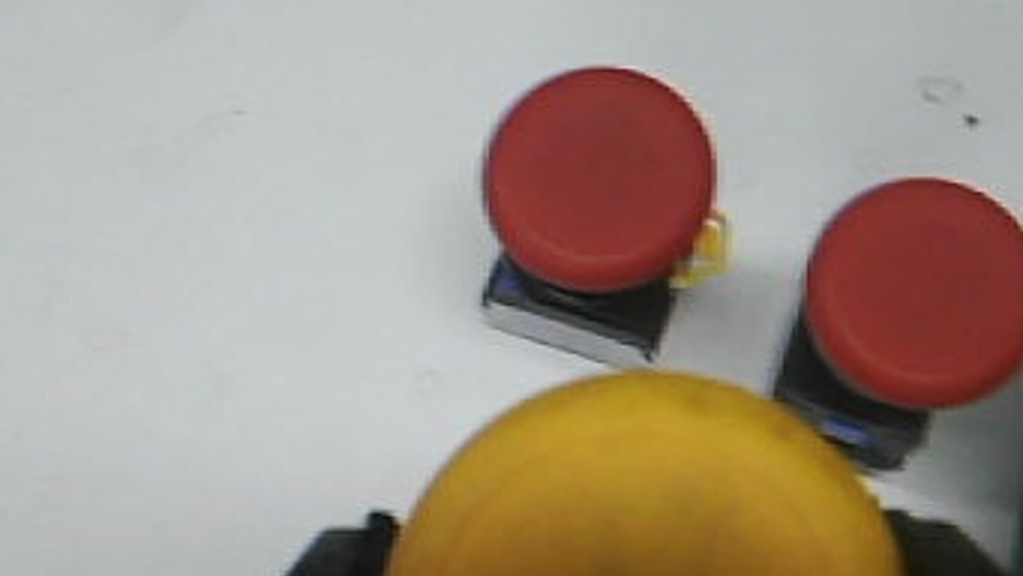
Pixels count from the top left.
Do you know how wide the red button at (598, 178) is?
1.4 in

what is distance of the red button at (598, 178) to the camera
9.3 in

